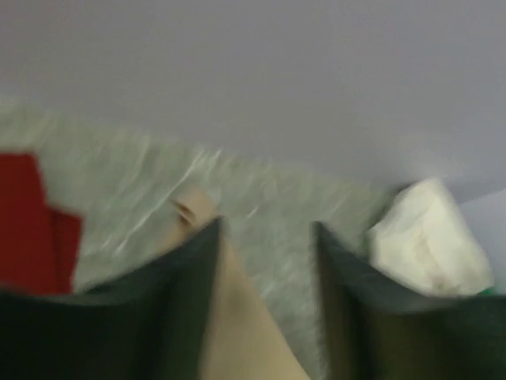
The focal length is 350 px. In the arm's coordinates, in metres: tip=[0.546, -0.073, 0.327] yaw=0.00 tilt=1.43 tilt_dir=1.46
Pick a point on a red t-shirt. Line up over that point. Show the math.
Red t-shirt: at (31, 228)
Spot straight below the gripper: (106, 312)
Gap right in the image ≈ -0.088 m
Gap up in the image ≈ 0.051 m
Image right, in the arm's axes = (cos(yaw), sin(yaw)) = (cos(0.00), sin(0.00)) = (1.000, 0.000)
Image up, in the arm's axes = (-sin(yaw), cos(yaw)) = (0.000, 1.000)
Move = gap right × image right + gap up × image up = -0.088 × (1.000, 0.000) + 0.051 × (0.000, 1.000) = (-0.088, 0.051) m
New position = tip + move = (0.546, -0.073) + (-0.088, 0.051) = (0.458, -0.022) m
Length of the move = √((-0.088)² + 0.051²) = 0.102 m
Already lined up (within 0.02 m)? 0.102 ≥ 0.02, so no
